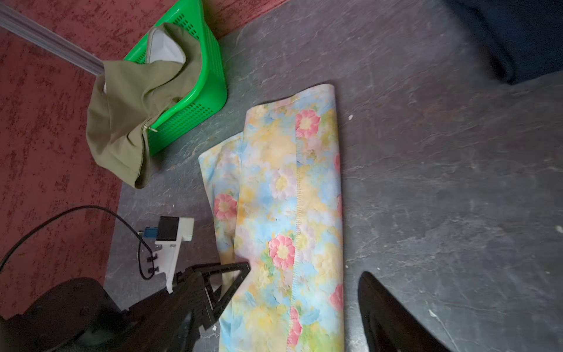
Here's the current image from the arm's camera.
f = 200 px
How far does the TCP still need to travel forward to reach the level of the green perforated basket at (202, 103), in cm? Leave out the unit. 35.3
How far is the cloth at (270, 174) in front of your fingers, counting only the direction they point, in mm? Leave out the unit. 243
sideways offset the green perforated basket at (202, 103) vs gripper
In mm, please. left 147
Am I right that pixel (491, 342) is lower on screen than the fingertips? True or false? true
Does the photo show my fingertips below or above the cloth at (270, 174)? below
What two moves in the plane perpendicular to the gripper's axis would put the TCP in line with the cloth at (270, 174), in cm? left 0.9, then down 7.2
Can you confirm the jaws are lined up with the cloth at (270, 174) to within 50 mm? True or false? false
